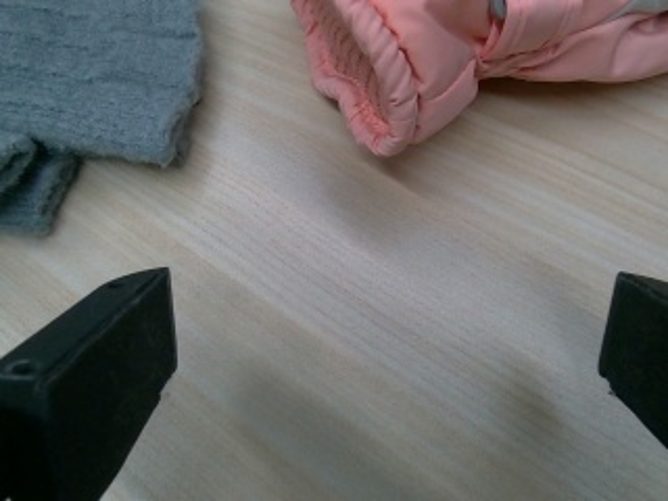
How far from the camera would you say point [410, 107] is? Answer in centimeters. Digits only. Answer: 10.4
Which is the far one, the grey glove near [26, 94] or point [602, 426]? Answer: grey glove near [26, 94]
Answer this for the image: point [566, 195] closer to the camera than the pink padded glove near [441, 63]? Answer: No.
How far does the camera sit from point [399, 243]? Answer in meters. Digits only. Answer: 0.129
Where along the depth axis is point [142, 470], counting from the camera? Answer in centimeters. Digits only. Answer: 10.5
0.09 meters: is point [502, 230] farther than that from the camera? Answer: Yes.
